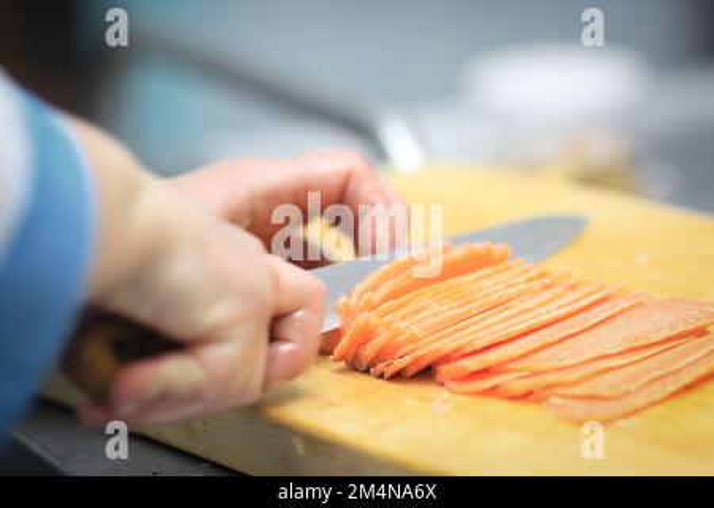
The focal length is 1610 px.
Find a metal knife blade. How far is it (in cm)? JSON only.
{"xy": [511, 234], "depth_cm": 91.2}
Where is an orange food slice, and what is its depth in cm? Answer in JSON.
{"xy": [537, 338], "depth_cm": 73.4}
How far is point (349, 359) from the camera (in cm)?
75.0
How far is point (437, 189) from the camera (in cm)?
106.6
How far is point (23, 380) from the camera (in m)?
0.56
